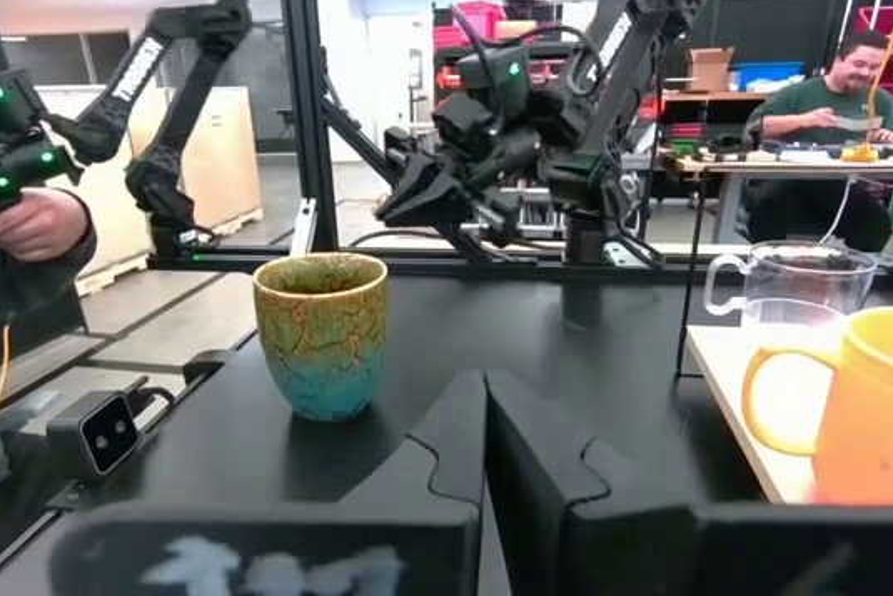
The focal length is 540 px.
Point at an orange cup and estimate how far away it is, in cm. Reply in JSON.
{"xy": [877, 404], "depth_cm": 22.1}
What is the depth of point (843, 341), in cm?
23.8
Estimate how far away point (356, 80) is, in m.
4.228
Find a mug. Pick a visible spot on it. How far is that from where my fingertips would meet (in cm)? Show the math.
Where the fingertips would meet: at (481, 389), depth ≈ 10.9 cm
Mug: at (322, 336), depth ≈ 37.0 cm
Forward = object depth − fingertip depth = 37.0 − 10.9 = 26.1 cm
Right of the fingertips ≈ -8.3 cm
Down from the fingertips ≈ 0.8 cm
Total distance = √(forward² + right² + down²) = √(26.1² + (-8.3)² + 0.8²) = 27.4 cm
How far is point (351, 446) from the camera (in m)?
0.390
